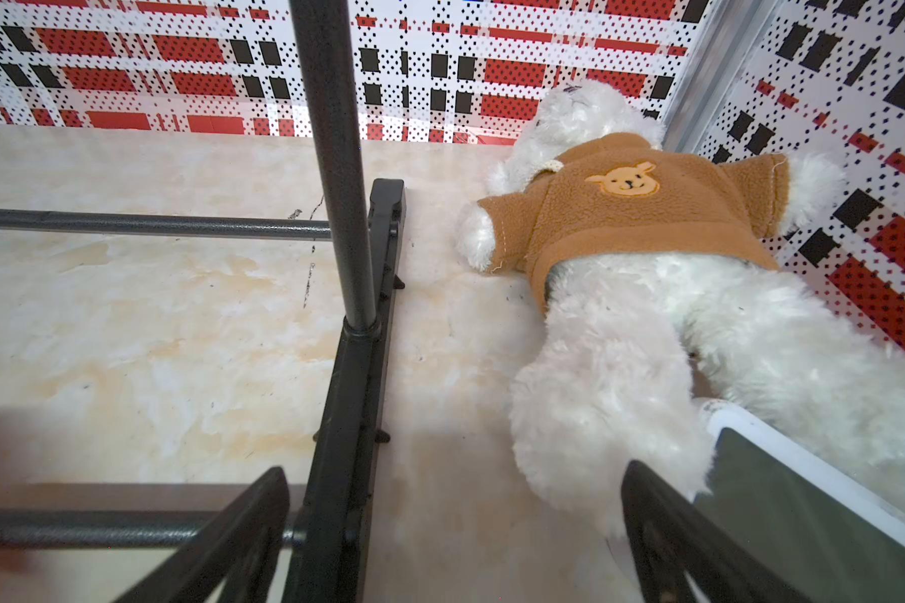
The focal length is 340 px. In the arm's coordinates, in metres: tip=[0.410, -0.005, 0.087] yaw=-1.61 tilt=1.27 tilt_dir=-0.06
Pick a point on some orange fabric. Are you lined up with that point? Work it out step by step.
Orange fabric: at (627, 197)
Where the gripper would land if lowered vertically: (438, 553)
Gap right in the image ≈ 0.099 m
Gap up in the image ≈ 0.141 m
Image right, in the arm's axes = (cos(yaw), sin(yaw)) = (cos(-1.61), sin(-1.61)) = (-0.039, -0.999)
Image up, in the arm's axes = (-sin(yaw), cos(yaw)) = (0.999, -0.039)
Move = gap right * image right + gap up * image up = 0.099 * (-0.039, -0.999) + 0.141 * (0.999, -0.039) = (0.137, -0.104) m
Target = tip + move = (0.410, -0.005) + (0.137, -0.104) = (0.547, -0.109) m
Length of the move = sqrt(0.137^2 + (-0.104)^2) = 0.172 m
Lined up (within 0.02 m)? 0.172 >= 0.02, so no
